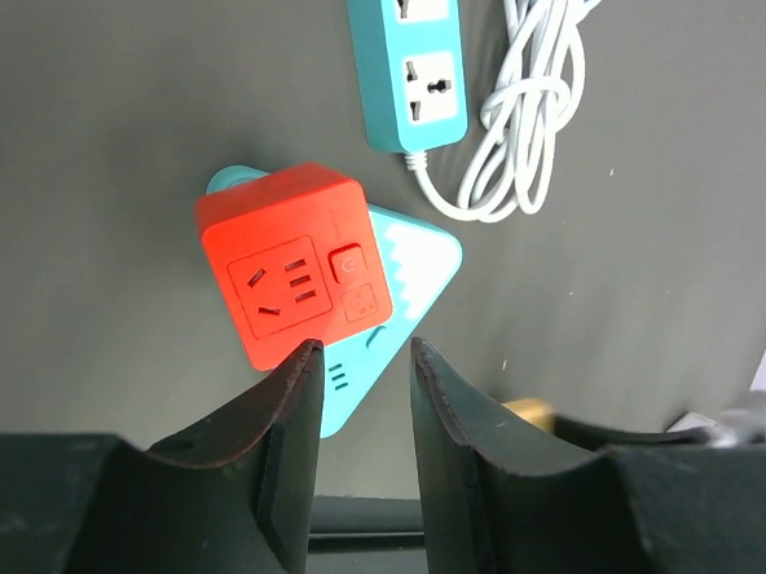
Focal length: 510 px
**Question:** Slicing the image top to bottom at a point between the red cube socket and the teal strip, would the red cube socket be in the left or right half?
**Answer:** left

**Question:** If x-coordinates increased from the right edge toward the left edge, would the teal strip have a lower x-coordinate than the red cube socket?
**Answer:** yes

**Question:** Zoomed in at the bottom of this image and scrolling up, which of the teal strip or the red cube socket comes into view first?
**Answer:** the red cube socket

